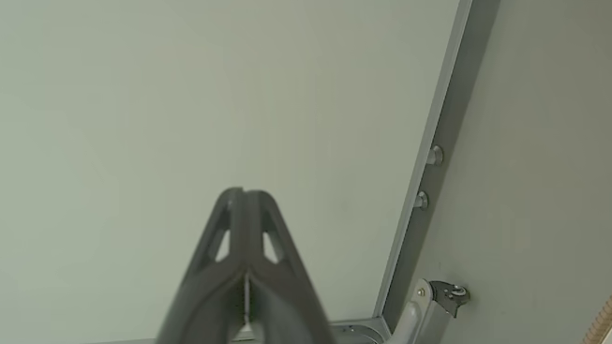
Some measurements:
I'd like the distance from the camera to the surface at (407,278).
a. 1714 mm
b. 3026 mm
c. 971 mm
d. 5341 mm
c

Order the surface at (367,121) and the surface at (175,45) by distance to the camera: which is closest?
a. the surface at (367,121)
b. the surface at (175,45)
b

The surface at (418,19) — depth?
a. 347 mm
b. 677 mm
b

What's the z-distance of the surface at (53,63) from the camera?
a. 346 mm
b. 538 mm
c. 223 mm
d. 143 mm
b

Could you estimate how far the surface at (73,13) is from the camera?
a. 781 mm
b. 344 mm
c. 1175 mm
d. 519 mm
d

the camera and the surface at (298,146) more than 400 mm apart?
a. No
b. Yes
b

